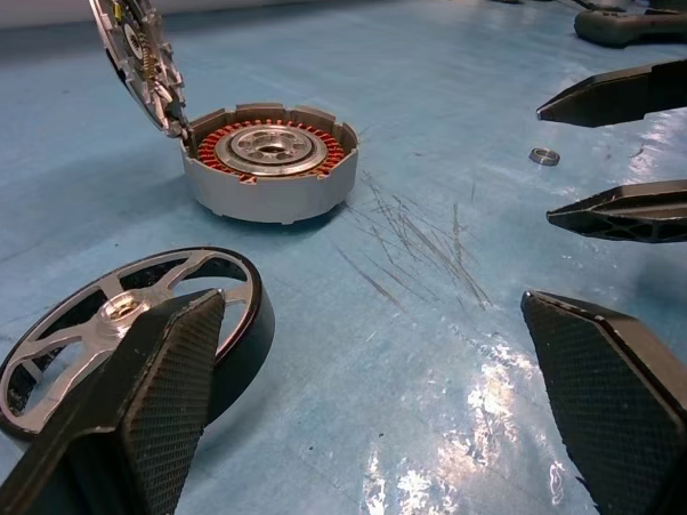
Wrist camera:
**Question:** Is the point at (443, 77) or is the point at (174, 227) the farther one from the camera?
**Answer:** the point at (443, 77)

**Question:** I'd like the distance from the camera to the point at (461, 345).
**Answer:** approx. 7.0 inches

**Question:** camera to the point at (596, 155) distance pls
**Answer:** approx. 13.6 inches

